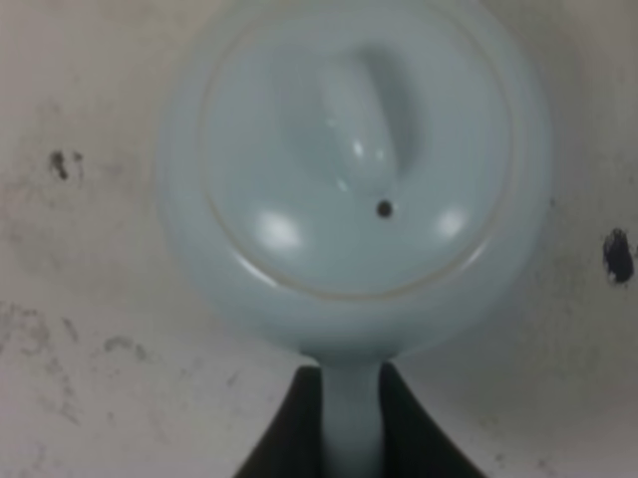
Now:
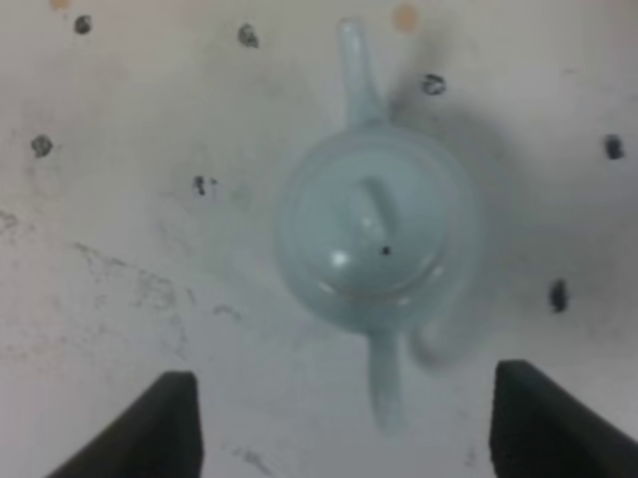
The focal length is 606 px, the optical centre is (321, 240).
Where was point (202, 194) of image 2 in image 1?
[65, 178]
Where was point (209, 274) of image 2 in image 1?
[91, 294]
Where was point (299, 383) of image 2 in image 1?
[242, 437]
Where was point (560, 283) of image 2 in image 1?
[615, 234]
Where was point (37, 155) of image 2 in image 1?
out of view
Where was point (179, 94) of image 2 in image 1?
[12, 35]
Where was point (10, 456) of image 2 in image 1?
out of view
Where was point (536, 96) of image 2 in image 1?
out of view
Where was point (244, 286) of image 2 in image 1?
[143, 304]
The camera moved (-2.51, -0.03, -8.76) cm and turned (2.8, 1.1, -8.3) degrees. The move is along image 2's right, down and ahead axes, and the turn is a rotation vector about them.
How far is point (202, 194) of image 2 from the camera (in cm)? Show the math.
Same point in image 1: (65, 178)
Lens distortion: small
With the camera's turn undone = (65, 178) rotated by (-2.8, -1.1, 8.3) degrees = (62, 170)
Disparity in x = 62 - 202 = -140 px
Pixels from centre = 62 - 321 = -259 px
Depth = (focal length * move right - pixels from centre * move ahead) / disparity = (606 * (-2.51) - (-259) * (-8.76)) / (-140) = (-1521.06 - 2268.84) / (-140) = -3789.9 / (-140) = 27.1 cm
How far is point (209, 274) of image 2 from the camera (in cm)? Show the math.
Same point in image 1: (91, 294)
Lens distortion: small
With the camera's turn undone = (91, 294) rotated by (-2.8, -1.1, 8.3) degrees = (69, 289)
Disparity in x = 69 - 209 = -140 px
Pixels from centre = 69 - 321 = -252 px
Depth = (focal length * move right - pixels from centre * move ahead) / disparity = (606 * (-2.51) - (-252) * (-8.76)) / (-140) = (-1521.06 - 2207.52) / (-140) = -3728.58 / (-140) = 26.6 cm
